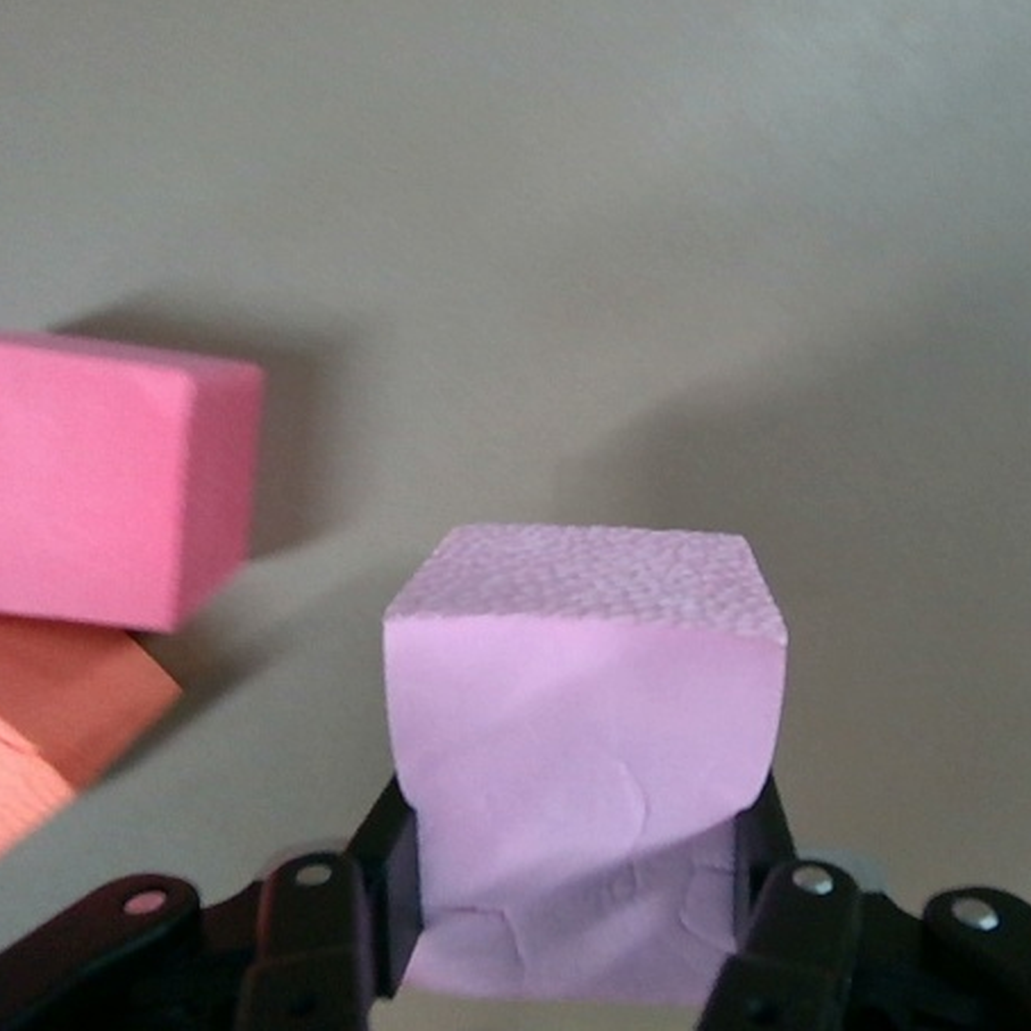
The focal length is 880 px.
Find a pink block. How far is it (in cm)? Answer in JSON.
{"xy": [584, 677], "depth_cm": 12.9}
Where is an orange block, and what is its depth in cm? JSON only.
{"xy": [21, 702], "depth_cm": 20.8}
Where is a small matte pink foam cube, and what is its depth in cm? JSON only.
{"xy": [80, 473], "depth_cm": 19.3}
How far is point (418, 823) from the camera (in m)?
0.137
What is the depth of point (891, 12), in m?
0.254
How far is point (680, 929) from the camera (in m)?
0.139
